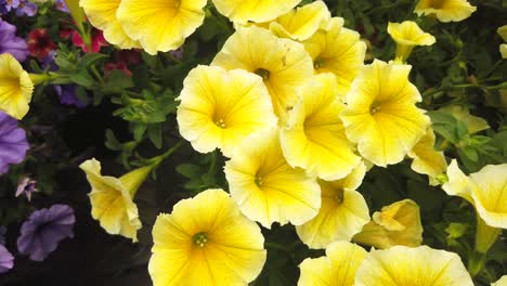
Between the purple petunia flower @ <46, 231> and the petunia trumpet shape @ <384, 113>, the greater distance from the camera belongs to the purple petunia flower.
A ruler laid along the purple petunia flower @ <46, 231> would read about 5.2 centimeters.
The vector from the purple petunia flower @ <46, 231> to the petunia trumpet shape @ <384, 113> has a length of 30.0 centimeters.
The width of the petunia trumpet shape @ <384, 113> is 6.1 centimeters.
